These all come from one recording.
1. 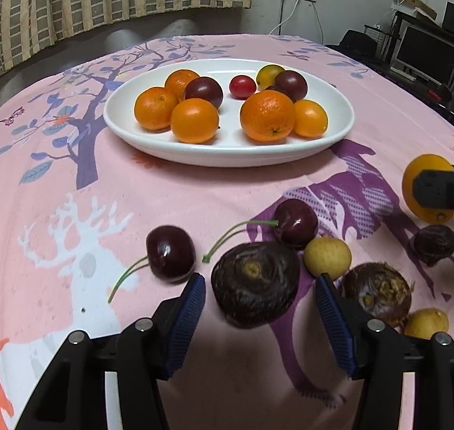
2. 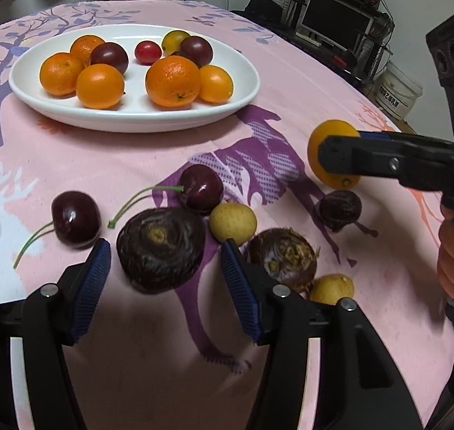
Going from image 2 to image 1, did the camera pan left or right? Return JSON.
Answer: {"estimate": "left"}
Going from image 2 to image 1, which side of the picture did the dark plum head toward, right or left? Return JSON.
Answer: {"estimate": "right"}
